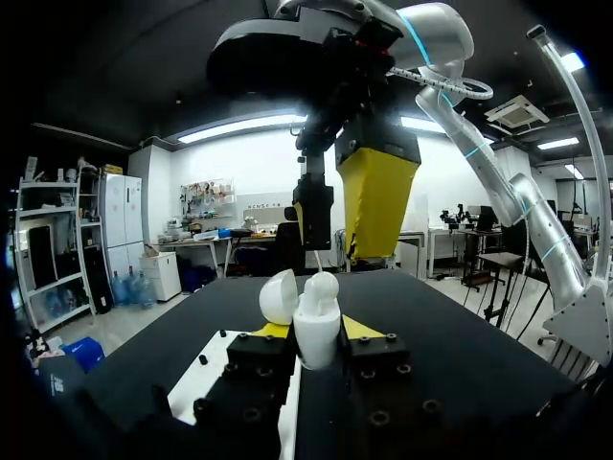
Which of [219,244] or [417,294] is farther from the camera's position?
[219,244]

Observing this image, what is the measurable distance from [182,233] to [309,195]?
3.340 metres

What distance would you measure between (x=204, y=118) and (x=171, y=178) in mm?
1388

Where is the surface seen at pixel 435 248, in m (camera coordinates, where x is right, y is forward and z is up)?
(1.971, 3.086, -0.126)

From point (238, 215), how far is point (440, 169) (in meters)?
3.556

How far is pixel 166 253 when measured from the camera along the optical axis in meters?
2.210

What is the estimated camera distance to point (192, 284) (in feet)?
7.949

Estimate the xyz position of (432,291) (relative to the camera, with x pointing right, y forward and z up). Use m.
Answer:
(0.296, 0.466, -0.133)

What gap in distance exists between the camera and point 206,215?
3050 millimetres

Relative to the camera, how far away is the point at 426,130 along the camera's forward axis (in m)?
2.952

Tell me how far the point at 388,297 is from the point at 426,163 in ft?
11.077

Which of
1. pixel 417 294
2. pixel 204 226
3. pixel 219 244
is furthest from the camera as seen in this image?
pixel 204 226

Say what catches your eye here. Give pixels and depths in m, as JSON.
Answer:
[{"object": "white earbud case", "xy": [316, 330], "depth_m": 0.087}]

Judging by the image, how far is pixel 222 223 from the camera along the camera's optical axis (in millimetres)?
3077

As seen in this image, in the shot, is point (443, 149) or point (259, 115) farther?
point (443, 149)

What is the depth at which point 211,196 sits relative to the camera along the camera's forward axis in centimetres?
302.7

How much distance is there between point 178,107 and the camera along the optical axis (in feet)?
7.492

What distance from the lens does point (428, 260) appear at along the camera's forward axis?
2818mm
